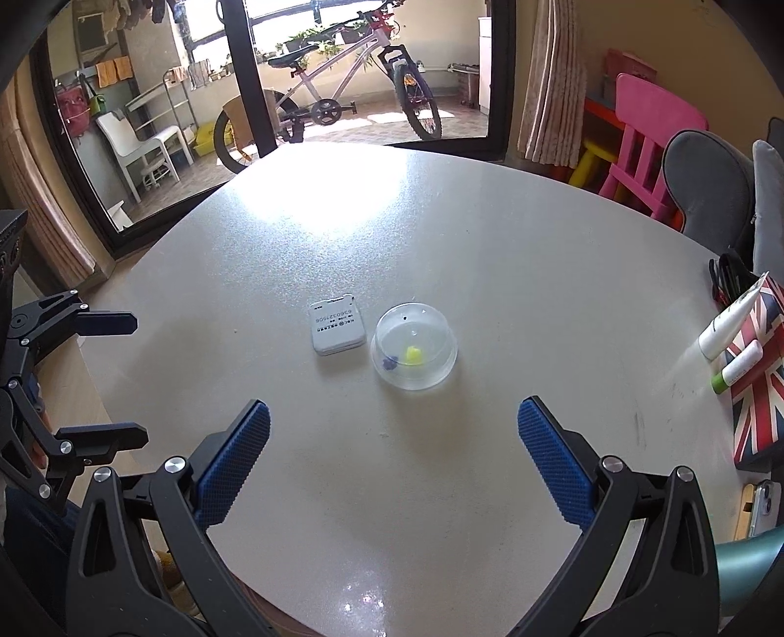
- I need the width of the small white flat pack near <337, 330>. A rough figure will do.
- 40 millimetres
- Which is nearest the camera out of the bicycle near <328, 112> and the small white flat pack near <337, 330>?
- the small white flat pack
